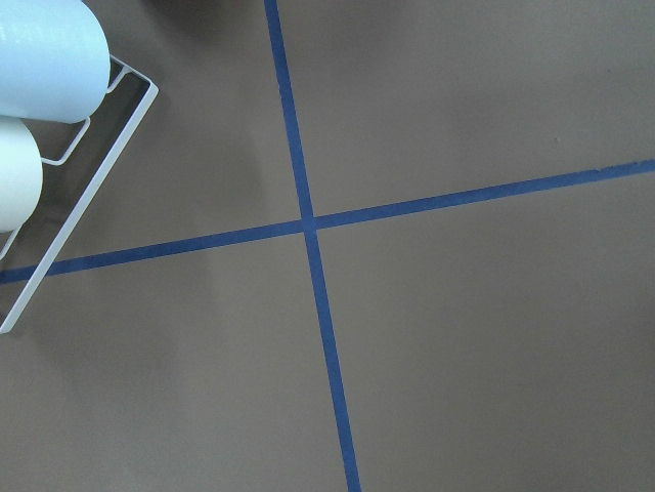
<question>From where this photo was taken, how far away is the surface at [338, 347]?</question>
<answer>37.1 cm</answer>
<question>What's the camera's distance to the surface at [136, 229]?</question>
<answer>37.1 cm</answer>
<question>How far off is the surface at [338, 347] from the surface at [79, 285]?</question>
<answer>20.7 cm</answer>
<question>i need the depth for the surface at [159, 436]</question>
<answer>36.8 cm</answer>
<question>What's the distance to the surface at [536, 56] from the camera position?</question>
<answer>37.9 cm</answer>
